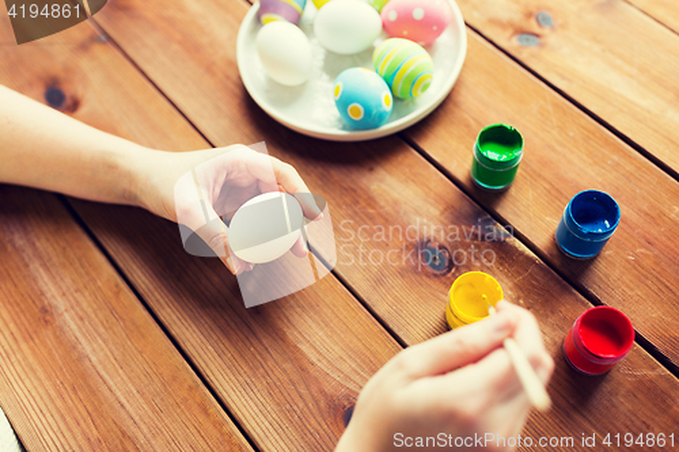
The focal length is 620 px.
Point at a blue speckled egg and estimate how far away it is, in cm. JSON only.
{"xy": [363, 98], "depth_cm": 42.7}
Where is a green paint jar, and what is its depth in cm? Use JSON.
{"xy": [496, 156], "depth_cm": 42.9}
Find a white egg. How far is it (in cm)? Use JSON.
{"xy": [265, 227], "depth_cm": 38.1}
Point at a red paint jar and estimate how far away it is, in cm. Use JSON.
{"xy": [598, 340], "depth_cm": 37.5}
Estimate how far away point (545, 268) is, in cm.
40.7
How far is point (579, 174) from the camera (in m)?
0.43
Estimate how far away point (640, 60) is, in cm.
46.7
